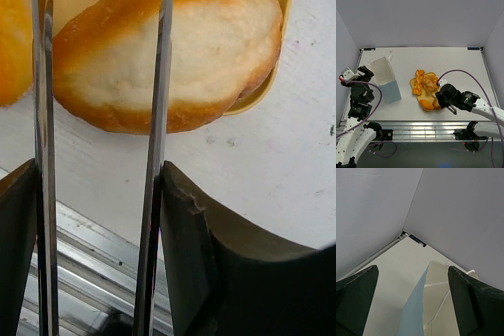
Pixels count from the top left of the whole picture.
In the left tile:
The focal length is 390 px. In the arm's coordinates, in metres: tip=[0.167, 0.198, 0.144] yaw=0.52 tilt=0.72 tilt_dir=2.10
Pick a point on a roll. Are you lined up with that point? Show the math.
Roll: at (211, 51)
Where the gripper would land, going straight down: (107, 130)
Error right in the image: about 0.056 m
Error up in the image: about 0.045 m
Image right, in the arm's axes = (cos(yaw), sin(yaw)) = (cos(0.52), sin(0.52)) = (0.868, 0.497)
Image up, in the arm's axes = (-sin(yaw), cos(yaw)) = (-0.497, 0.868)
Move = error right * image right + error up * image up = 0.056 * (0.868, 0.497) + 0.045 * (-0.497, 0.868) = (0.026, 0.067) m
Target = tip + move = (0.167, 0.198) + (0.026, 0.067) = (0.193, 0.265) m
Length of the move = sqrt(0.026^2 + 0.067^2) = 0.072 m
Lined up (within 0.02 m)? 0.072 >= 0.02, so no
